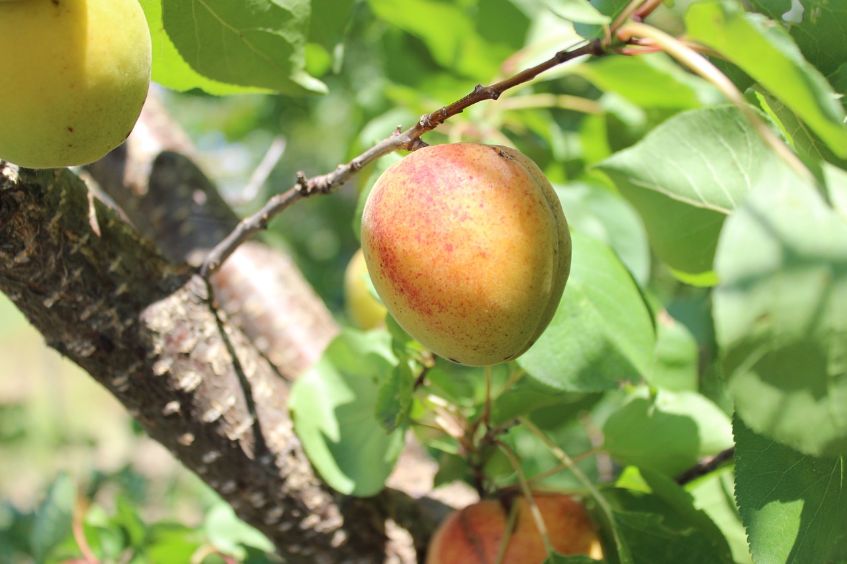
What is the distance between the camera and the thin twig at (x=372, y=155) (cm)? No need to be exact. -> Approx. 18 centimeters.
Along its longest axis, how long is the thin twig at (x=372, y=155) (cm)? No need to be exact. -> Approx. 10 centimeters.
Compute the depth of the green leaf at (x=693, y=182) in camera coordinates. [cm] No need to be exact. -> Approx. 21 centimeters.
